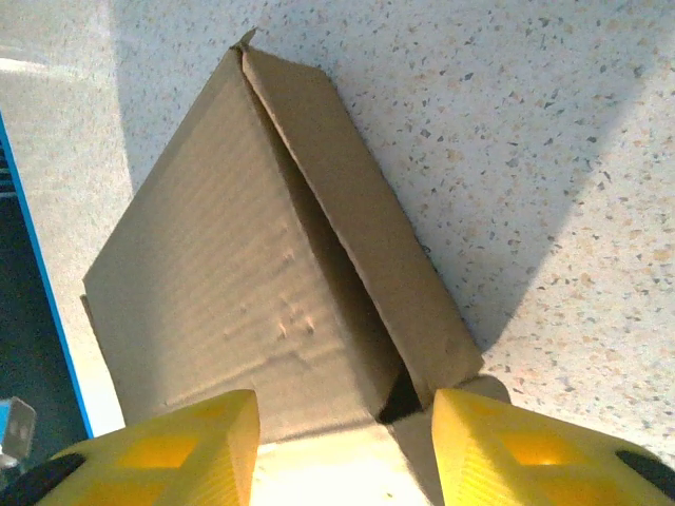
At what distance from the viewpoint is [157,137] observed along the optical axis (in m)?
0.322

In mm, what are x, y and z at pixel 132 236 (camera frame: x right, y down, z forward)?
(-129, -13, 256)

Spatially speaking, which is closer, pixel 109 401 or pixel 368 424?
pixel 368 424

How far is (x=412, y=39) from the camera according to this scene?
17.6 cm

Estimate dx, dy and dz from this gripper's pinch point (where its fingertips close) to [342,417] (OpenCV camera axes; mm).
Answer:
(0, 25, 59)

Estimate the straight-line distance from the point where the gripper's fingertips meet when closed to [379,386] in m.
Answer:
0.054

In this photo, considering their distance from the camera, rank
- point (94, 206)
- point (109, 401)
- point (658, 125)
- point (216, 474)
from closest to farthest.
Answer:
point (216, 474), point (658, 125), point (94, 206), point (109, 401)

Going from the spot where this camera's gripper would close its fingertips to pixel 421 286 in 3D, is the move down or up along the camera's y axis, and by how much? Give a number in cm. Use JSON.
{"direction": "up", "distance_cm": 2.2}

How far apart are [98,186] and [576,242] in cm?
42.5

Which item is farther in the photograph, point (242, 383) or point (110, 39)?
point (110, 39)

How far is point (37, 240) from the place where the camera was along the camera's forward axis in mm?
625

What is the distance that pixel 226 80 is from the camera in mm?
173

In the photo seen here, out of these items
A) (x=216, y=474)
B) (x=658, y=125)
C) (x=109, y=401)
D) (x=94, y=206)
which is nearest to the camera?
(x=216, y=474)

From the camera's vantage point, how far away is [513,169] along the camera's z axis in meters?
0.161

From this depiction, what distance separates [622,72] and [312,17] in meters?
0.142

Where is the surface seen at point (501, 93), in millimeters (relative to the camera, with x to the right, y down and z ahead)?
(63, -63, 158)

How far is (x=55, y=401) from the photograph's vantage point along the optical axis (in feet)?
2.080

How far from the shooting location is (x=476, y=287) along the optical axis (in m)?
0.181

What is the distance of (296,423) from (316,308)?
53 millimetres

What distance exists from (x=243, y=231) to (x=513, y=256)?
0.373ft

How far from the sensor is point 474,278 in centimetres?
18.1

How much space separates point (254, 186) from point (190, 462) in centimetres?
12.4

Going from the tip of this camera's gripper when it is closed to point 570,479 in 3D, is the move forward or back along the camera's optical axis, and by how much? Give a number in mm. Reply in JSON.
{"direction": "back", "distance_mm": 35}

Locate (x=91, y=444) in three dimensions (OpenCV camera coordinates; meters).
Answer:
(-0.041, 0.031, 0.067)

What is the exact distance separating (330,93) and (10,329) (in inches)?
25.77

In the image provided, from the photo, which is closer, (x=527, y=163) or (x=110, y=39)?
(x=527, y=163)

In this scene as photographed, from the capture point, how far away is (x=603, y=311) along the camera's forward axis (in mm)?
151
